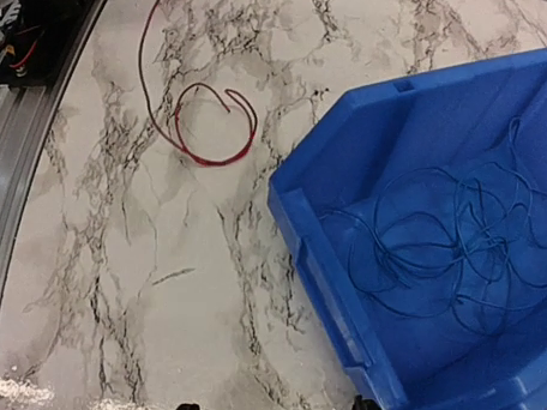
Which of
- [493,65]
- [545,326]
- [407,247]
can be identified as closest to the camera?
[545,326]

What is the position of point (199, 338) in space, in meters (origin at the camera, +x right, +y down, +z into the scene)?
(-0.045, 0.081, 0.239)

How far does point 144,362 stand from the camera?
0.230m

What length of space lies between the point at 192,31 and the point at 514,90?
10.93 inches

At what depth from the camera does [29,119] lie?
306mm

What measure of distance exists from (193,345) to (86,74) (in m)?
0.249

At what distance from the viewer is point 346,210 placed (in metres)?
0.277

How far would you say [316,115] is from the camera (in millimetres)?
321

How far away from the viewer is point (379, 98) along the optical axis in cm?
18.3

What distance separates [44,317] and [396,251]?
0.237 m

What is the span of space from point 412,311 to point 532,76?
0.174 meters

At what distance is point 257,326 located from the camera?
24.5cm

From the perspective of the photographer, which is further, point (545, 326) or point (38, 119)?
point (38, 119)

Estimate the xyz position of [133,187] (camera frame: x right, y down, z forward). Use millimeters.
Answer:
(-99, -12, 281)

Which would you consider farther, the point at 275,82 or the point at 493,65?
the point at 275,82

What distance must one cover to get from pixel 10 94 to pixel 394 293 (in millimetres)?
361

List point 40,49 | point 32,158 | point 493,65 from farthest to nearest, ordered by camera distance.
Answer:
1. point 40,49
2. point 32,158
3. point 493,65

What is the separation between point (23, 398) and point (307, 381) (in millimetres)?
182

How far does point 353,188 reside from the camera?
0.258 metres

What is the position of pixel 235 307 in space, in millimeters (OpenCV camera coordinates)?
(-23, 63, 250)

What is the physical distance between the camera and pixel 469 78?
0.197 meters

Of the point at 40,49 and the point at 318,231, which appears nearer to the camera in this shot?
the point at 318,231

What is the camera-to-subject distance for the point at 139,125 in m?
0.306
